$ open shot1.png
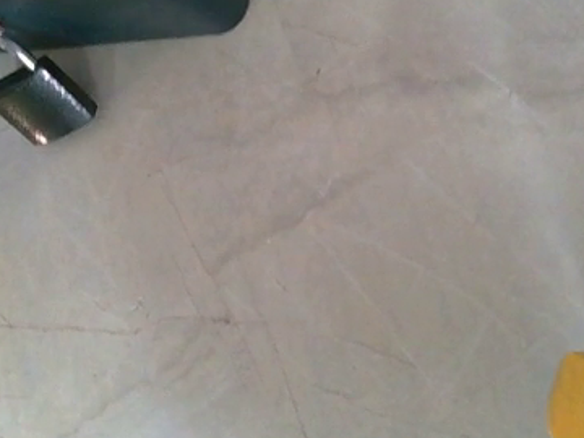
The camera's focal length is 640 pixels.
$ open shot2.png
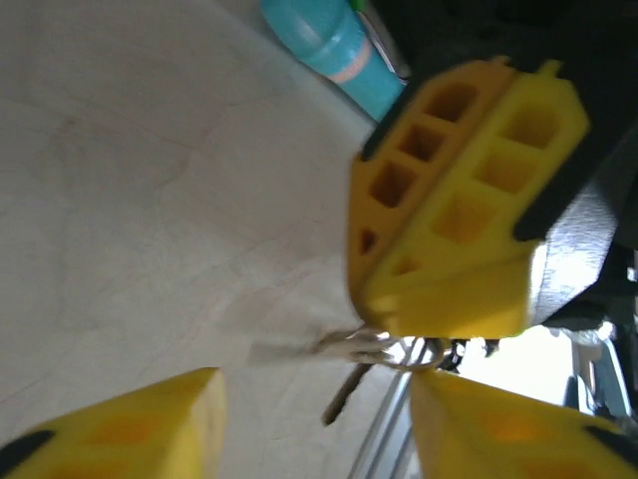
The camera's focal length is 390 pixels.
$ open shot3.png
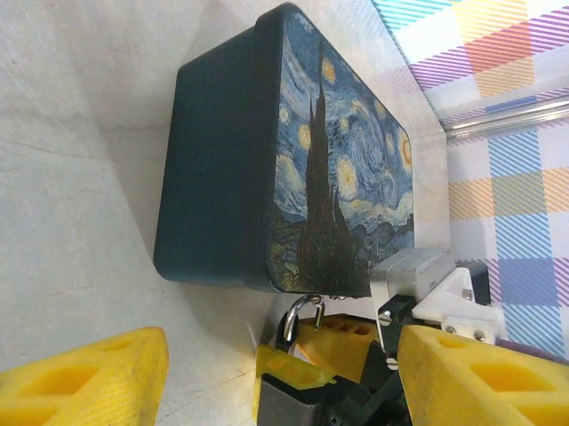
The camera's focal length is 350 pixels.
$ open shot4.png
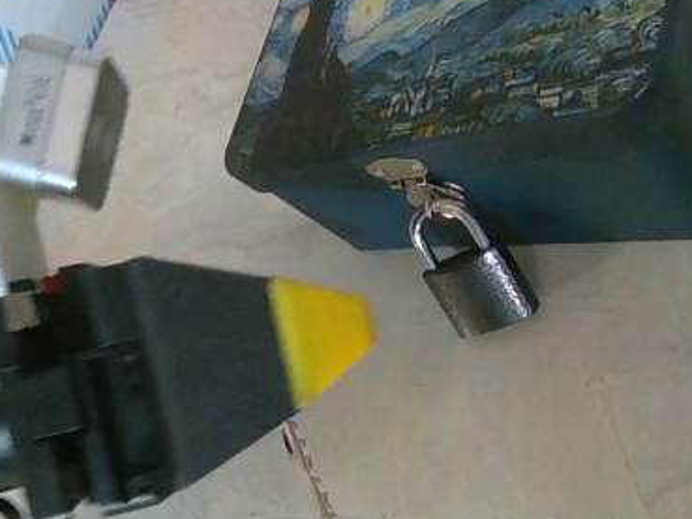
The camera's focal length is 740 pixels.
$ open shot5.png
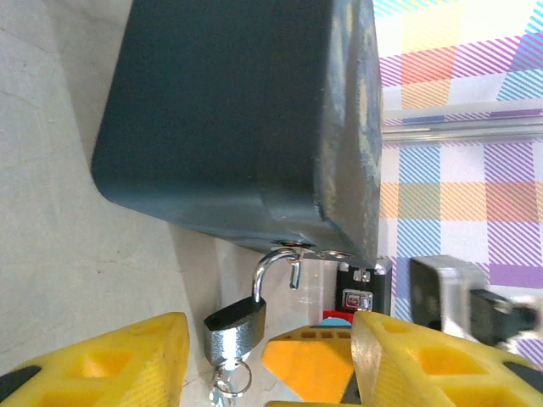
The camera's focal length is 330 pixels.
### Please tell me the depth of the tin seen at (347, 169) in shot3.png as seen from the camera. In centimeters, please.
~18.4 centimeters

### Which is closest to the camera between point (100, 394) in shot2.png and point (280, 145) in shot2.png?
point (100, 394) in shot2.png

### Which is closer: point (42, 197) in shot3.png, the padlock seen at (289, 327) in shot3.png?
point (42, 197) in shot3.png

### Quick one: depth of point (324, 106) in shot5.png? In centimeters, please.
~7.8 centimeters

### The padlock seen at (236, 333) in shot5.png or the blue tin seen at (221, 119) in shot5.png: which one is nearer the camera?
the blue tin

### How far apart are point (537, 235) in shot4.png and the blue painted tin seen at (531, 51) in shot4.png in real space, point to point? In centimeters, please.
~7.5 centimeters

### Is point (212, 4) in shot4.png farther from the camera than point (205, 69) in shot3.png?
yes

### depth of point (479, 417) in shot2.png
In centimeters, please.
~6.8 centimeters

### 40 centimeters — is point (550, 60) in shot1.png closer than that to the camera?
yes

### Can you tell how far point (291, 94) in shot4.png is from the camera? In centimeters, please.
~28.1 centimeters

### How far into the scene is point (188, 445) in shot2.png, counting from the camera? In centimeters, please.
~6.8 centimeters

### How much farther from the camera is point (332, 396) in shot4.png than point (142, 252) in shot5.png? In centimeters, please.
18.0 centimeters

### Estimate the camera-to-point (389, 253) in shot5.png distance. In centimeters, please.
~74.7 centimeters

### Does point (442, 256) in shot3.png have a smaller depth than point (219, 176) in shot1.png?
yes

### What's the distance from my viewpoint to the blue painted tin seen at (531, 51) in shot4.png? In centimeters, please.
~20.4 centimeters

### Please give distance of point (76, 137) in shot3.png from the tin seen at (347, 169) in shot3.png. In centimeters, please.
~12.8 centimeters

